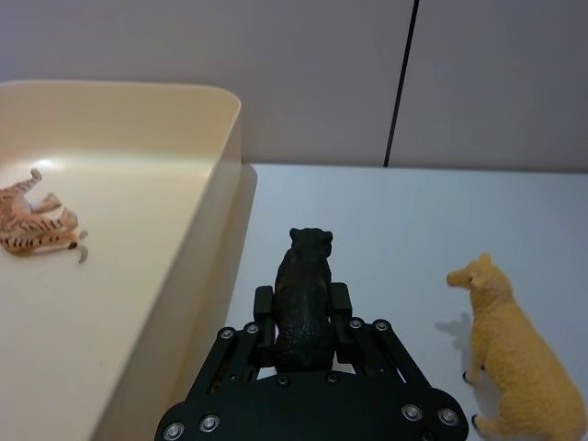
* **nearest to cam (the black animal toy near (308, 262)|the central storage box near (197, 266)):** The black animal toy.
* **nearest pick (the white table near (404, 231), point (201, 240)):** Point (201, 240).
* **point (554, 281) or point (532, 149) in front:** Point (554, 281).
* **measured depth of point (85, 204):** 0.33 metres.
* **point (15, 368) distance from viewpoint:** 0.21 metres.
